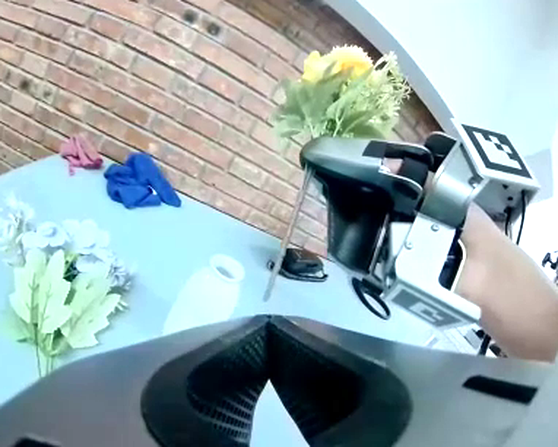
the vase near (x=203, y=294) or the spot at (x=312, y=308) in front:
The vase near (x=203, y=294)
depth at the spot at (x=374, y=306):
0.702 meters
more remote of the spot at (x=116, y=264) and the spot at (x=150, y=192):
The spot at (x=150, y=192)
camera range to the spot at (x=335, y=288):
0.657 meters
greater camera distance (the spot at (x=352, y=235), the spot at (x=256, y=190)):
The spot at (x=256, y=190)
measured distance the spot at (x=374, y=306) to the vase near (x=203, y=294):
0.671 meters
